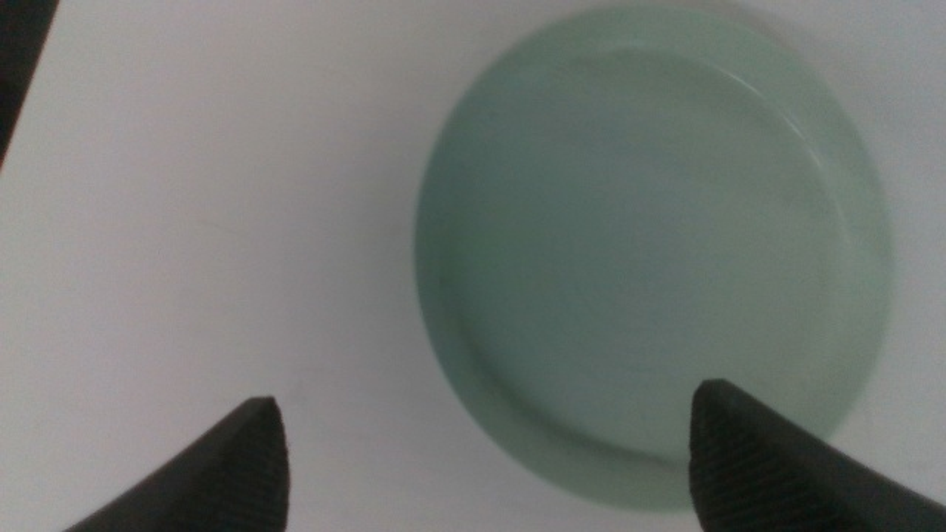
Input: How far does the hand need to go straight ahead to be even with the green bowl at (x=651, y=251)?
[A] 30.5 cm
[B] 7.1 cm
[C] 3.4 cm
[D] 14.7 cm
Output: [D]
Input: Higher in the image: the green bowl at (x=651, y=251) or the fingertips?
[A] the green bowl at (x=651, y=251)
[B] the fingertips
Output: [A]
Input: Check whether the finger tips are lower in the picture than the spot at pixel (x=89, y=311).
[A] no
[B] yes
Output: [B]
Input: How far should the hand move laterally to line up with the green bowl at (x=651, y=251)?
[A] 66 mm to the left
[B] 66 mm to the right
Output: [B]
